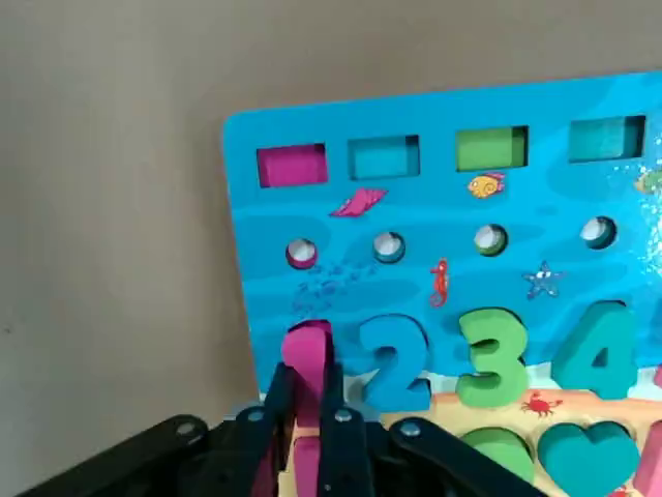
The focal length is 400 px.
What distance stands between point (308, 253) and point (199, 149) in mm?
58

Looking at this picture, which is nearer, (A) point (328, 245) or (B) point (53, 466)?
(A) point (328, 245)

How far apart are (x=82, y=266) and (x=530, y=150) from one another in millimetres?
185

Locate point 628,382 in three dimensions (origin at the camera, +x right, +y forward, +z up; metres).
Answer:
(0.120, 0.161, -0.052)

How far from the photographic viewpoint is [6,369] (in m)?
0.182

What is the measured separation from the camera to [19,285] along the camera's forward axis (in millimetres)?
171

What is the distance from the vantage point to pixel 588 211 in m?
0.152

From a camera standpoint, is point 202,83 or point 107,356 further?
point 107,356

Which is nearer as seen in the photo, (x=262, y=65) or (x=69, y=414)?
(x=262, y=65)

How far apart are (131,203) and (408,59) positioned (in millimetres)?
120

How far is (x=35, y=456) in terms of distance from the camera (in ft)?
0.633

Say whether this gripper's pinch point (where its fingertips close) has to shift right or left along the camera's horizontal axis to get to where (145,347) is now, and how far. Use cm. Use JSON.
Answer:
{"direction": "left", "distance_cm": 7.5}

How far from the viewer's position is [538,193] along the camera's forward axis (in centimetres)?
15.0

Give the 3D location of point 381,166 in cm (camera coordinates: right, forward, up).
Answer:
(1.8, 15.2, 3.3)

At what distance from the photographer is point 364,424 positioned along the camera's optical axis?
10.7 cm

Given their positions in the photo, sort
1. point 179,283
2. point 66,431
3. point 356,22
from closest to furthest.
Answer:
point 356,22 < point 179,283 < point 66,431

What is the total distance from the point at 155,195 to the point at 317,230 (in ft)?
0.217

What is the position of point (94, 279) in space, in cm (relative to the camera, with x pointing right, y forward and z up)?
(-10.1, 17.0, -1.1)

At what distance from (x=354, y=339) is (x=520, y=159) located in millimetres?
96

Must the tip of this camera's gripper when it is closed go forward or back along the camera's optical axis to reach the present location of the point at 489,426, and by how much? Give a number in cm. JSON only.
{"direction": "forward", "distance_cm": 2.0}

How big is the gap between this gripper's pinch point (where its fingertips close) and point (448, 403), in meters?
0.063

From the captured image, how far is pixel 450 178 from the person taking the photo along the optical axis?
150 mm

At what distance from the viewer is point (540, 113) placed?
143mm

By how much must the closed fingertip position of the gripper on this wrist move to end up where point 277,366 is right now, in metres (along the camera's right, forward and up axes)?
(-0.012, -0.010, 0.010)

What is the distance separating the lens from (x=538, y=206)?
15.2 cm

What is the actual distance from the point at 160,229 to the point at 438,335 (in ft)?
0.401

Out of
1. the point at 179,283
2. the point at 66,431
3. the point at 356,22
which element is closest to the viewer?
the point at 356,22
